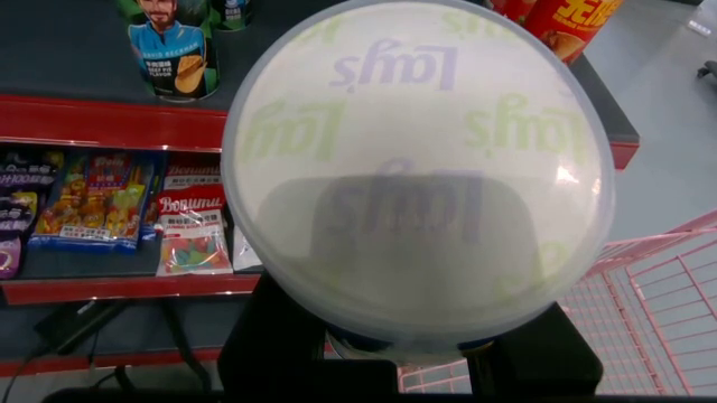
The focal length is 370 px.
Question: If I'm looking through this camera, how far away is the pink cart located at (x=661, y=302)?
(A) 54 in
(B) 79 in
Answer: (A) 54 in

Question: If I'm looking through this camera, how far away is pixel (x=38, y=324)?
(A) 49 in
(B) 34 in
(C) 24 in
(D) 71 in
Answer: (B) 34 in

Question: If I'm looking through this camera, how far away is pixel (x=193, y=265)?
(A) 17 in
(B) 26 in
(C) 40 in
(D) 11 in
Answer: (B) 26 in

Question: If I'm looking through this camera, how far away is pixel (x=187, y=348)?
(A) 37 in
(B) 25 in
Answer: (A) 37 in

Question: If I'm looking through this camera, how far away is pixel (x=678, y=186)?
(A) 71 in
(B) 144 in
Answer: (A) 71 in

